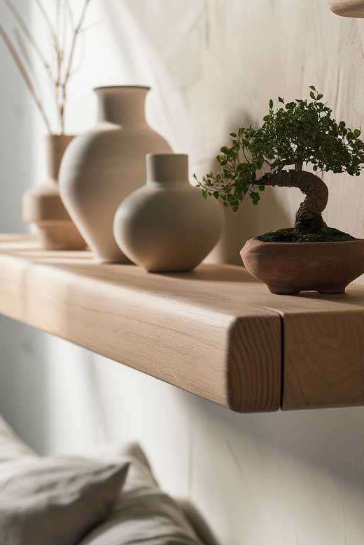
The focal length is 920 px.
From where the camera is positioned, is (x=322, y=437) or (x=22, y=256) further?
(x=22, y=256)

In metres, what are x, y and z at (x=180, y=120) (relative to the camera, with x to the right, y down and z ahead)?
(0.00, -0.24, 1.45)

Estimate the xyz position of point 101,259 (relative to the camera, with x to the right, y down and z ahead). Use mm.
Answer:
(-117, -19, 1329)

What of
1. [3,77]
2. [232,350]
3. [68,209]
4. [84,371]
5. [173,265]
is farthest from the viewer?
[3,77]

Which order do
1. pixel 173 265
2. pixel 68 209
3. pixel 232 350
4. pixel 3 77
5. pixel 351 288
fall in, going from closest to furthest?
pixel 232 350 → pixel 351 288 → pixel 173 265 → pixel 68 209 → pixel 3 77

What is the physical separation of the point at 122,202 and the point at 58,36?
3.02ft

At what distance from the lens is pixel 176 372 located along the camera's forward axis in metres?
0.89

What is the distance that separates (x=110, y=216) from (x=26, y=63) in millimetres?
1050

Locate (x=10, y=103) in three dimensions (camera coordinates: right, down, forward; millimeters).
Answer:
(-450, -442, 2376)

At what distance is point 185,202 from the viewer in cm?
111

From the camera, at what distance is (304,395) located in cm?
77

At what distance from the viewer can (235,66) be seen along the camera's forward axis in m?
1.29

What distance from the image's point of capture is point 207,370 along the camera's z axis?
808mm

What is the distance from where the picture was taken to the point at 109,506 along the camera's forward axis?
1400 mm

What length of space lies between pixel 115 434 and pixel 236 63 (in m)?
0.83

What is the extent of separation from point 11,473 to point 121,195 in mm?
521

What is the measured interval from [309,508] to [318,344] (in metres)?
0.47

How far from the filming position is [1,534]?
1403 mm

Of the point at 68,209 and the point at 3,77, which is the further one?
the point at 3,77

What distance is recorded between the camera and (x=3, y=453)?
64.9 inches

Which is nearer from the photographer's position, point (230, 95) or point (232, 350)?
point (232, 350)

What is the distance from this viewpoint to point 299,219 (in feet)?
2.97

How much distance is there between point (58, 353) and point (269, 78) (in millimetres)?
1042
